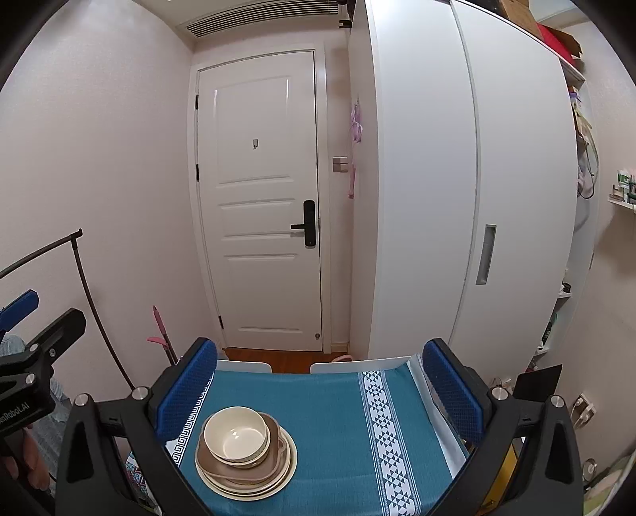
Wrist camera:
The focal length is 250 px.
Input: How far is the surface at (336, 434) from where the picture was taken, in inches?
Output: 17.0 inches
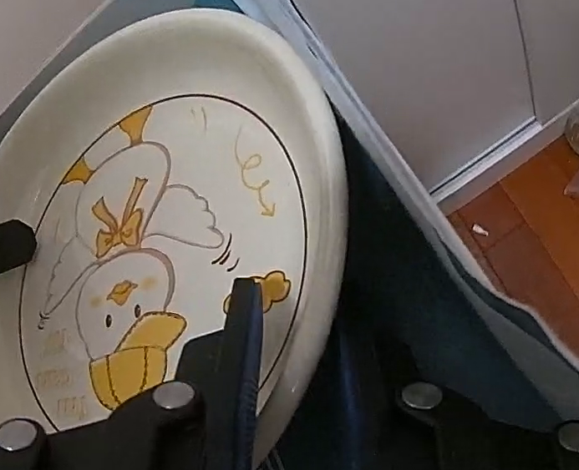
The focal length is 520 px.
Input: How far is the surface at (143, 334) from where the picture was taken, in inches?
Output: 6.2 inches
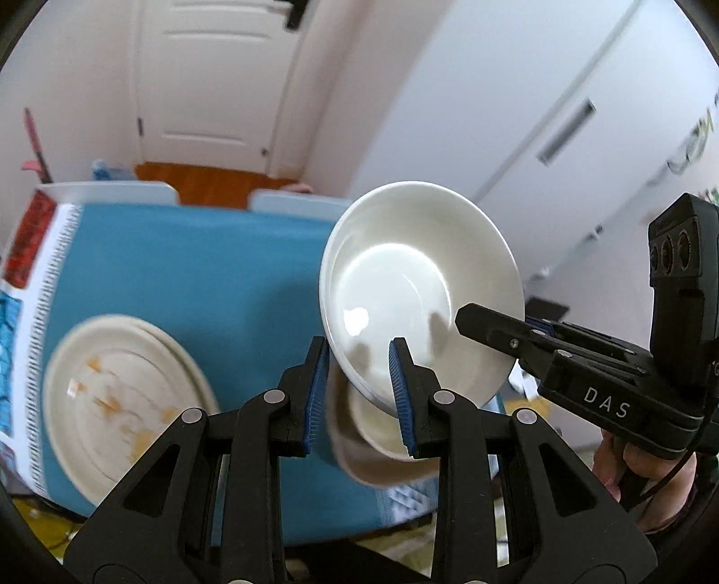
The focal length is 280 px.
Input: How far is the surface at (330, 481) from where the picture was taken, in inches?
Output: 9.2 inches
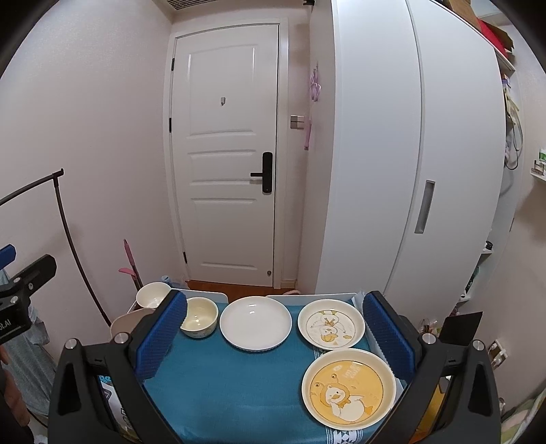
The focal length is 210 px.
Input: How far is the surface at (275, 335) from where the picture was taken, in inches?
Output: 19.0 inches
